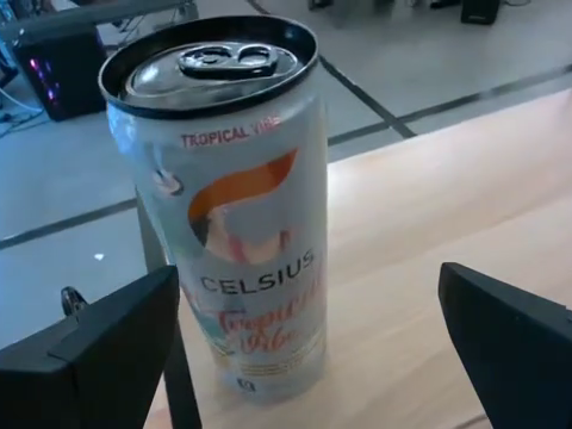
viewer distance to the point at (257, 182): 106 millimeters
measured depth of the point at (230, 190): 105 millimeters
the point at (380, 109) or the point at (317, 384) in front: The point at (317, 384)
